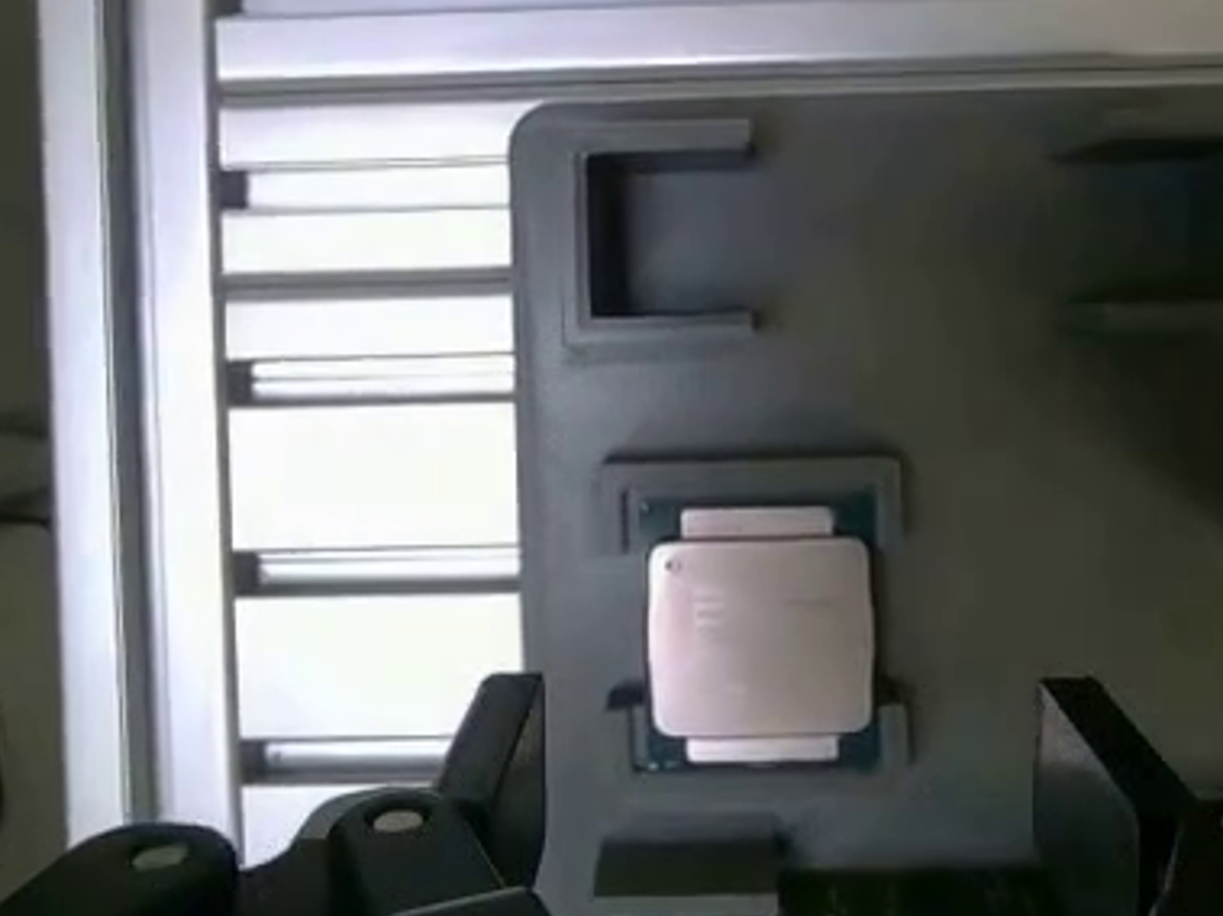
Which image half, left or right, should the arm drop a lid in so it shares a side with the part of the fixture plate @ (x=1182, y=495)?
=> right
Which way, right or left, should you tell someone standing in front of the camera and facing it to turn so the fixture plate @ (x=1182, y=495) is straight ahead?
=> left
